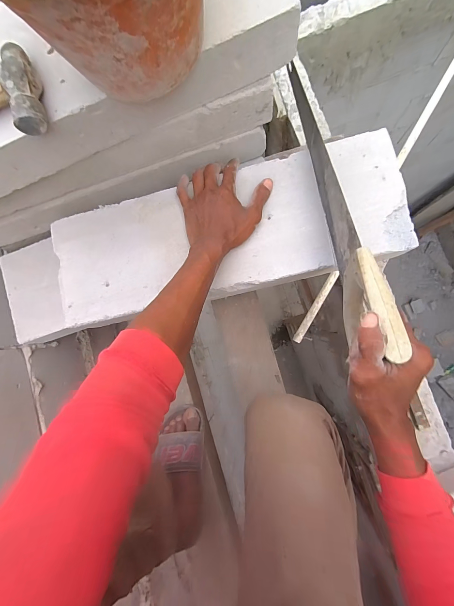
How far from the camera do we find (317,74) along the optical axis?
1007 mm

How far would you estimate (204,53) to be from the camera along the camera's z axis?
1.059 ft

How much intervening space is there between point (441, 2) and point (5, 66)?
1294mm

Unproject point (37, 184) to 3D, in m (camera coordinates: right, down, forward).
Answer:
(-0.305, -0.190, 0.437)

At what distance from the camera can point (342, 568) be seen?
353 millimetres

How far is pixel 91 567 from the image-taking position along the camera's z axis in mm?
157

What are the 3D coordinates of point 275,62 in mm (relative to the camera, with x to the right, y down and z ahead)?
(65, -320, 362)

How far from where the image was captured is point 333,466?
1.336 feet

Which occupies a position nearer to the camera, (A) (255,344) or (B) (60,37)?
(B) (60,37)

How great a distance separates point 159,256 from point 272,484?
39.2cm

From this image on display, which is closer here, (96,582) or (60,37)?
(96,582)

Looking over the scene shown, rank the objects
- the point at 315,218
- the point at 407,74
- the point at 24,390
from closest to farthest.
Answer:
the point at 315,218 < the point at 24,390 < the point at 407,74

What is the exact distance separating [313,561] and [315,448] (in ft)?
0.422

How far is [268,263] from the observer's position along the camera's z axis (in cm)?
44.0

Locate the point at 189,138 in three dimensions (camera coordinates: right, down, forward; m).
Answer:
(-0.061, -0.271, 0.448)

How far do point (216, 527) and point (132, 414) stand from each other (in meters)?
0.587

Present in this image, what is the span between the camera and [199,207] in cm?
42.6

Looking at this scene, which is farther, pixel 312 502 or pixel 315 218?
pixel 315 218

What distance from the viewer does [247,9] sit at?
12.51 inches

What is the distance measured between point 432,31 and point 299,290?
3.933ft

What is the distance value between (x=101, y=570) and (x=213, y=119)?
50.6 centimetres

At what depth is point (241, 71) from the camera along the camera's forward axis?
14.23 inches

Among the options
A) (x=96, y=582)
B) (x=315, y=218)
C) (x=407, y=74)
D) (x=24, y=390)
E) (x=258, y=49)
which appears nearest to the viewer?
(x=96, y=582)
